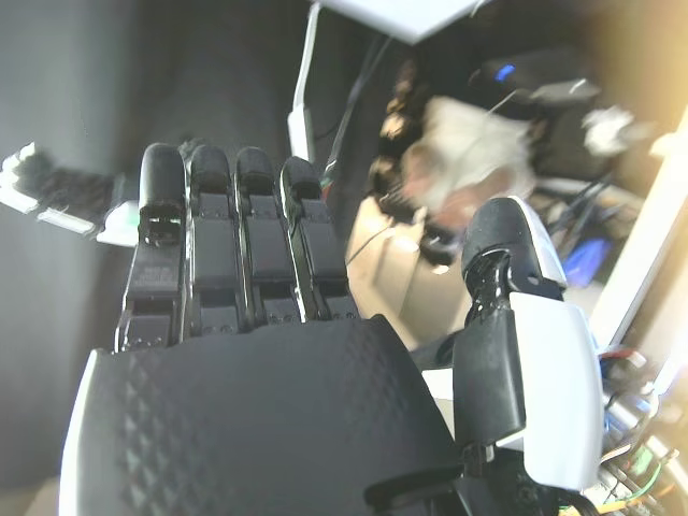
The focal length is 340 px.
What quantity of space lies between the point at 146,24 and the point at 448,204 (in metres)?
1.079

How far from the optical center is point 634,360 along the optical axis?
0.361m

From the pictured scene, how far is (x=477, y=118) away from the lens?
118.0 cm

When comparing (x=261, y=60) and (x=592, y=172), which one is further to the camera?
(x=592, y=172)

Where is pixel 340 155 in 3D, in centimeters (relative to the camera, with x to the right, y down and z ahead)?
(-1.9, -31.7, 88.3)

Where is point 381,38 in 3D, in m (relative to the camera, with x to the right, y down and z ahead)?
(0.079, -0.571, 0.799)

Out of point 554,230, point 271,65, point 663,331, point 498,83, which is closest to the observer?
point 663,331

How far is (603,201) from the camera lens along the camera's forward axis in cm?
129.2

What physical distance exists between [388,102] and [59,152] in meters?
0.722

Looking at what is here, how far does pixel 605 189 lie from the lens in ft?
4.029

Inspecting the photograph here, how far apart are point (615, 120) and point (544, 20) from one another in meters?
0.354

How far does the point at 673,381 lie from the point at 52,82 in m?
0.914

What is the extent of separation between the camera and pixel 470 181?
1.264 m

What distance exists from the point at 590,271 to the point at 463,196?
72.6 centimetres

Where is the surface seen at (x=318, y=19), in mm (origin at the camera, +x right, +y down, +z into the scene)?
(-61, -549, 710)

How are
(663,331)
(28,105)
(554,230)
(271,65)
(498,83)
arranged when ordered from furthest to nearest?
(554,230) > (498,83) > (271,65) > (28,105) > (663,331)

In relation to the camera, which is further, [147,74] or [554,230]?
[554,230]

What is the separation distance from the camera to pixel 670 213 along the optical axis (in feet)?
1.191

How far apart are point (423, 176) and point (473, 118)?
258 millimetres

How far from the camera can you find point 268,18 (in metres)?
0.656

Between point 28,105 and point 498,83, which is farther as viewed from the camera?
point 498,83

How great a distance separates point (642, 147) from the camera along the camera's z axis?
2.763 feet

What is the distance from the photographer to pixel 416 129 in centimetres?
130.7
